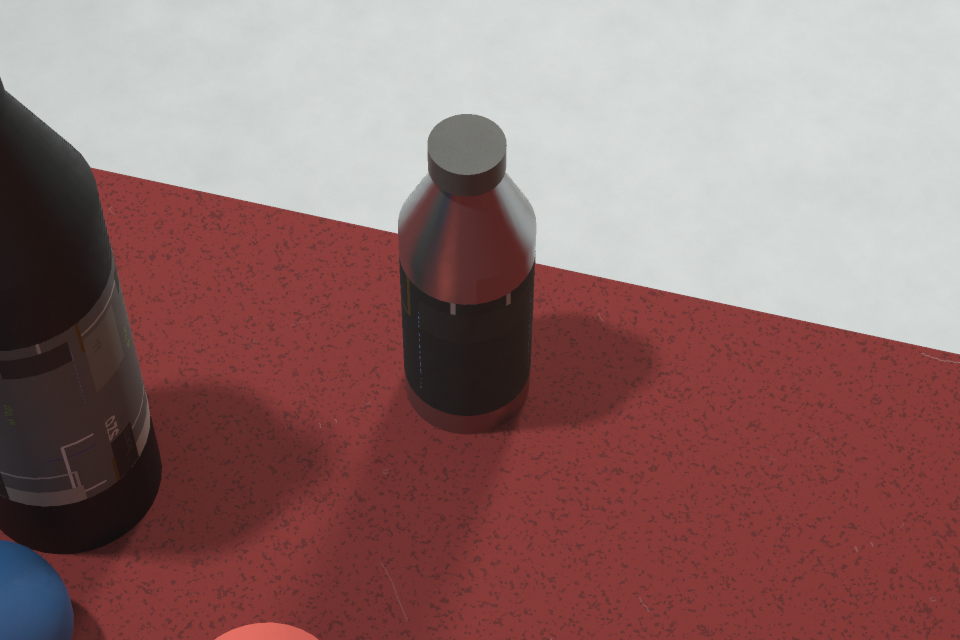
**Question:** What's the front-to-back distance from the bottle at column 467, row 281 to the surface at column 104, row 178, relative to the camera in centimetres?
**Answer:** 17.3

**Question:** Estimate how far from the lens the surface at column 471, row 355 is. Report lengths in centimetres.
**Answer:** 84.0

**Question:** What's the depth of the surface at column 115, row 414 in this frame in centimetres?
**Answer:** 79.8

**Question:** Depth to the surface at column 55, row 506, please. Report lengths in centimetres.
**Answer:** 82.3

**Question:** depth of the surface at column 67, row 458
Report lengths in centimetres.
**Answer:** 79.7

